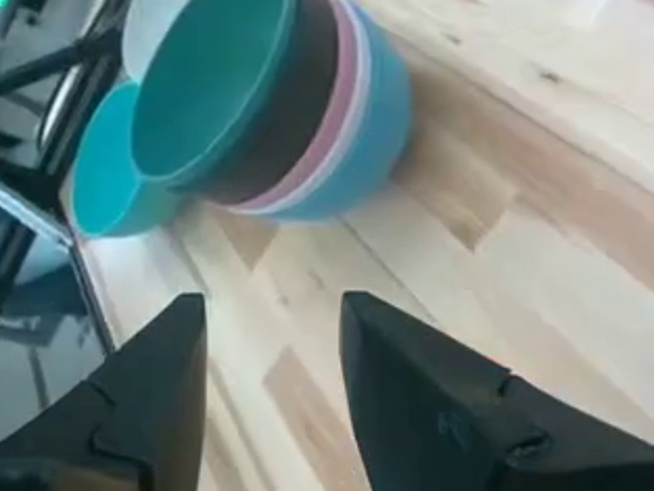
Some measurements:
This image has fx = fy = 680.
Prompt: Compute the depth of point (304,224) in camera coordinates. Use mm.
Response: 511 millimetres.

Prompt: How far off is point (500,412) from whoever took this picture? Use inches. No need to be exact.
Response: 3 inches.

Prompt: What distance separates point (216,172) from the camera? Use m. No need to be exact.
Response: 0.35 metres.

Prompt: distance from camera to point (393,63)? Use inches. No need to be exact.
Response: 15 inches.

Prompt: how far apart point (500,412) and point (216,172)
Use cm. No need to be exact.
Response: 29 centimetres.

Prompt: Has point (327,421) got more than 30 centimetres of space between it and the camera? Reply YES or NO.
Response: YES.

